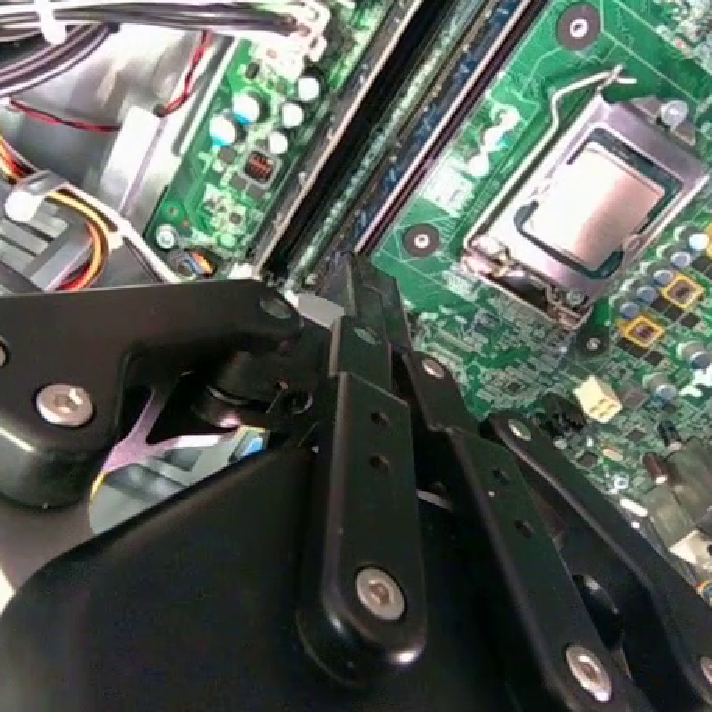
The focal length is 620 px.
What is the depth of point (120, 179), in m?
0.21
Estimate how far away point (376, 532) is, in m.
0.07
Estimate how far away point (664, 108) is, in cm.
17.7
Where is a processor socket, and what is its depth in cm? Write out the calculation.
Location: (575, 217)
Opposite edges: (508, 292), (658, 125)
Size in the image = sqrt((658 - 508)^2 + (292 - 125)^2) = 224 px
True size ≈ 6.7 cm
Depth = focal length * true size / size in the image = 620 * 6.7 / 224 = 18.5 cm
